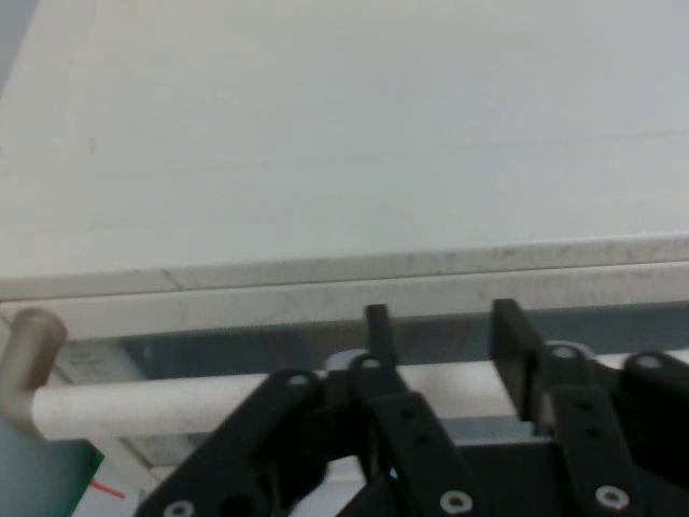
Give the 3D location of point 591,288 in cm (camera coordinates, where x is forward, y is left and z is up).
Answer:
(27.8, -10.5, -1.3)

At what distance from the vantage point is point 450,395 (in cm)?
24.8

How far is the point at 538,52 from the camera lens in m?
0.324

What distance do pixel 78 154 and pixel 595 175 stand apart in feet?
0.760

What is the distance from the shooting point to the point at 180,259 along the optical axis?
0.865 feet

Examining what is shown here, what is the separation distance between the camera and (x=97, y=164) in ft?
0.984

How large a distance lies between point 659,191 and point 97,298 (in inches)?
9.35

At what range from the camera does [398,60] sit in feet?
1.076

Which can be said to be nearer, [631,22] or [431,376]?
[431,376]

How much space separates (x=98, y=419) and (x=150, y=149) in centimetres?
12.5

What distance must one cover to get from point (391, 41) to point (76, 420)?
0.758 ft

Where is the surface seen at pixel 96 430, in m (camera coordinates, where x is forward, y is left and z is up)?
(0.249, 0.094, -0.066)

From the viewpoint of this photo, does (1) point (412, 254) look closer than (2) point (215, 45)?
Yes

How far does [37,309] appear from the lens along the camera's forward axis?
27.7 centimetres

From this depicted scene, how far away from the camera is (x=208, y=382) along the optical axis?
9.77 inches

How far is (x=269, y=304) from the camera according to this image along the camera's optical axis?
0.279m

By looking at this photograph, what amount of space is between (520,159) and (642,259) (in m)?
0.065

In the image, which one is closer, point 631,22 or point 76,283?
point 76,283

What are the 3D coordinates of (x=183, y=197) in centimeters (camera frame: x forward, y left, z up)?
(28.5, 7.0, 2.6)

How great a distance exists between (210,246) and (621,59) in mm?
215

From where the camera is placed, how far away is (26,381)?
0.836 ft
